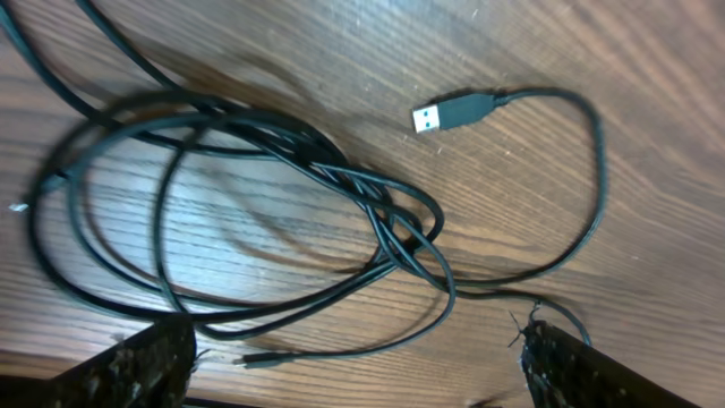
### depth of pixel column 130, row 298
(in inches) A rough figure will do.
approx. 8in

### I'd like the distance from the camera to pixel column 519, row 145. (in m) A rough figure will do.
approx. 0.21m

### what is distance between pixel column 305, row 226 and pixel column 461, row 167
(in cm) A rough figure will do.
approx. 10cm

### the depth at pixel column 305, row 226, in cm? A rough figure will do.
approx. 21cm

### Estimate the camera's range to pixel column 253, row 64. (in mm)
approx. 167mm

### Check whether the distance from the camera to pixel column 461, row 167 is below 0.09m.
no

